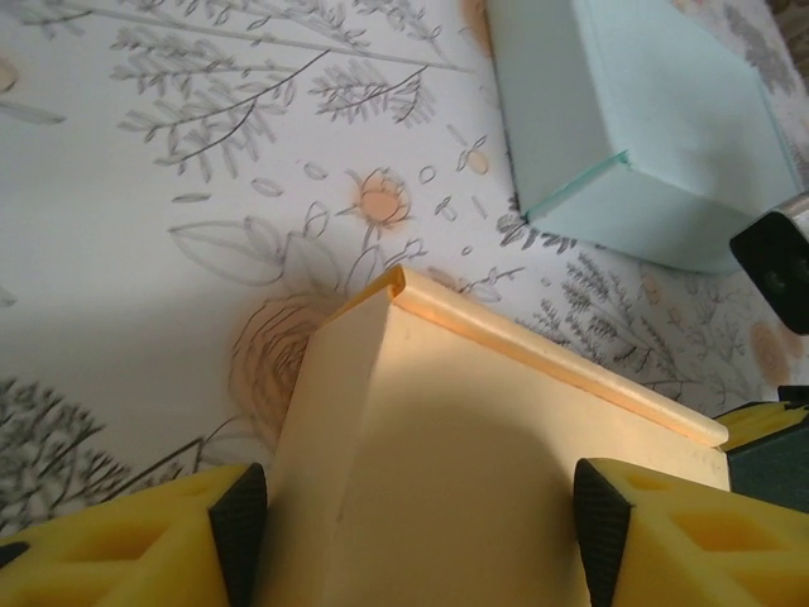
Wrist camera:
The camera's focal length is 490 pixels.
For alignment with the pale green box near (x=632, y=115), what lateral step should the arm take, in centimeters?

Right: 7.0 cm.

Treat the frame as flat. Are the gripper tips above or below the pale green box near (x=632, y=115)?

Below.

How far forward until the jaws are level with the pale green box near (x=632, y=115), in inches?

Around 3.9 in.

